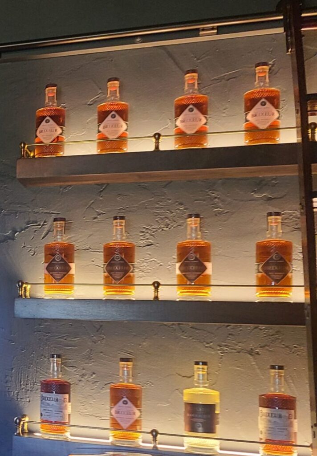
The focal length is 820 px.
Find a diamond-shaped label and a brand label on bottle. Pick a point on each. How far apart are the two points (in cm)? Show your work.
Diamond-shaped label: pixel (276, 268), depth ≈ 211.6 cm
Brand label on bottle: pixel (277, 424), depth ≈ 205.9 cm
Gap in the image plane ≈ 39.0 cm
Depth gap = 211.6 - 205.9 = 5.7 cm
Total distance = √(gap in the image plane² + depth gap²) = √(39.0² + 5.7²) = 39.4 cm
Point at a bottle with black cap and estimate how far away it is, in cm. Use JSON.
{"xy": [274, 263], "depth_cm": 212.0}
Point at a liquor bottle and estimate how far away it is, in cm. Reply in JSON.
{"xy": [125, 408], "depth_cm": 217.2}
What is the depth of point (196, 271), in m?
2.161
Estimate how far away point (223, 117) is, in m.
2.343
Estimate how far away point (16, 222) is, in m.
2.447
